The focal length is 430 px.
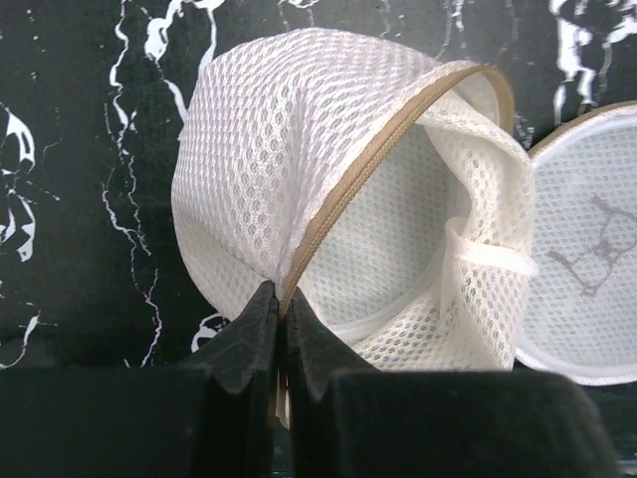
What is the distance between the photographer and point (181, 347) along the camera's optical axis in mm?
244

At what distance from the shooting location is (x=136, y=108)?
21.9 centimetres

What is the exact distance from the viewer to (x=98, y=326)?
23.6 centimetres

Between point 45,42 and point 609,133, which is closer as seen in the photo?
point 45,42

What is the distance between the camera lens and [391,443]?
0.100ft

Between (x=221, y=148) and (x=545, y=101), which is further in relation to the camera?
(x=545, y=101)

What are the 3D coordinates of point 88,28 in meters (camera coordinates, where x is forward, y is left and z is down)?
(0.210, 0.117, -0.107)

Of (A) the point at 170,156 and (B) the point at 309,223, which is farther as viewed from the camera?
(A) the point at 170,156

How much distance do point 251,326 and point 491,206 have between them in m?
0.121

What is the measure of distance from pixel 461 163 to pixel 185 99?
0.141 metres

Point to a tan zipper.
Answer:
(371, 160)

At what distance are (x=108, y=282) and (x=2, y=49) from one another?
0.131 meters

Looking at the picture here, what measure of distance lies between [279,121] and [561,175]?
0.184 metres

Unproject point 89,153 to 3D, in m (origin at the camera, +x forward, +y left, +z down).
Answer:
(0.220, 0.122, -0.045)

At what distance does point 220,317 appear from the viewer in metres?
0.243

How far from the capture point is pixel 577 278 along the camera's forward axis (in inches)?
10.33

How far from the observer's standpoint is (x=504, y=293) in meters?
0.184

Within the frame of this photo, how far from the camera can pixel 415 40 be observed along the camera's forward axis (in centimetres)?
23.0
